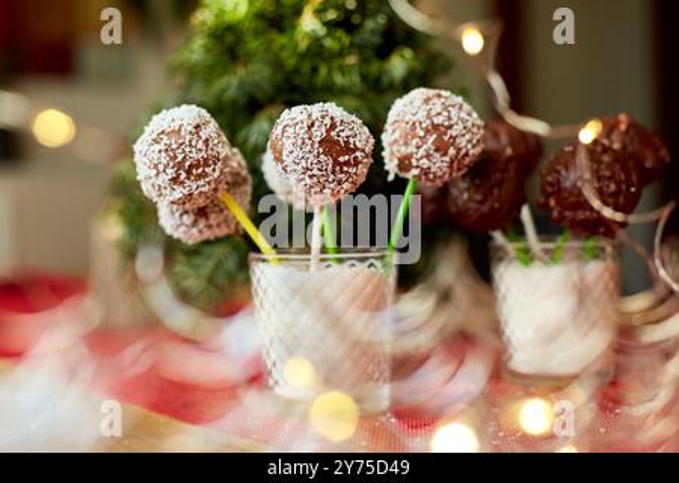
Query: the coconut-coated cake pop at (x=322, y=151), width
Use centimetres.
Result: 4.9 cm
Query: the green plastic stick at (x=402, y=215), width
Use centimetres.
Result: 0.4 cm
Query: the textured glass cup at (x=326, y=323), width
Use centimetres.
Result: 7.6 cm
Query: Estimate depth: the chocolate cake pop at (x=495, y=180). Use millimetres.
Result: 679 mm
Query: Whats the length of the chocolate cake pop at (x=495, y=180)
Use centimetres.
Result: 6.1 cm
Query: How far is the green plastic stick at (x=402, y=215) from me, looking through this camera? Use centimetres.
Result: 65.6 cm
